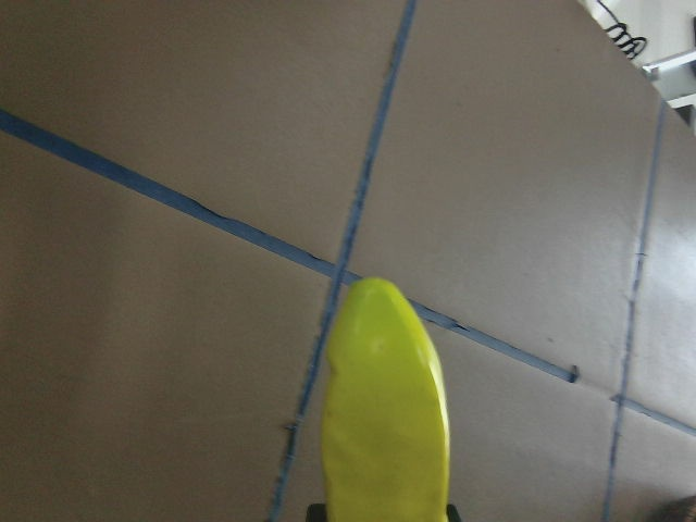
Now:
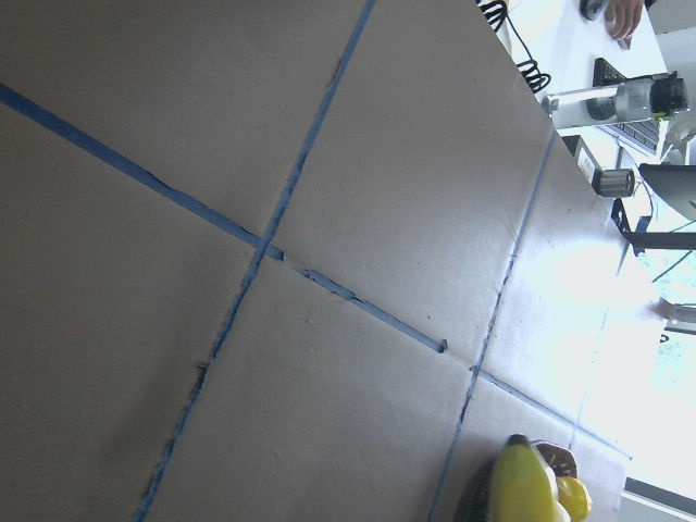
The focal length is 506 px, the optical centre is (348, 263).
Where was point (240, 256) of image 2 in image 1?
[313, 288]
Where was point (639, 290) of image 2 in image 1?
out of view
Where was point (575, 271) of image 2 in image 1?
out of view
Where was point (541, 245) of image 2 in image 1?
[671, 238]
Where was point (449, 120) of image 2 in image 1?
[537, 103]
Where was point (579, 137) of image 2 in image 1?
[691, 107]
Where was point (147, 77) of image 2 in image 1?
[178, 94]
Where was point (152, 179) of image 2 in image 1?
[197, 209]
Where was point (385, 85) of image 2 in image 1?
[455, 72]
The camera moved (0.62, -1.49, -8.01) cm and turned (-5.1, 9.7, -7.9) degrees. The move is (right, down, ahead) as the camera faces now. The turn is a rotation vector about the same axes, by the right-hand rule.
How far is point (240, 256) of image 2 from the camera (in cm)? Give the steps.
Match in image 1: (313, 288)
Lens distortion: small
Corrected for the turn = (313, 288) rotated by (5.1, -9.7, 7.9) degrees = (225, 232)
Shift in y = 232 − 256 = -24 px
Pixels from centre = 232 − 263 = -31 px
Depth = (focal length × move down − pixels from centre × move ahead) ÷ shift = (506 × (-1.49) − (-31) × (-8.01)) ÷ (-24) = (-753.94 − 248.31) ÷ (-24) = -1002.25 ÷ (-24) = 41.8 cm
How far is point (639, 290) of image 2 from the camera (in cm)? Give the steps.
Match in image 1: out of view, so can't triangulate
Estimated depth ≈ 114.1 cm
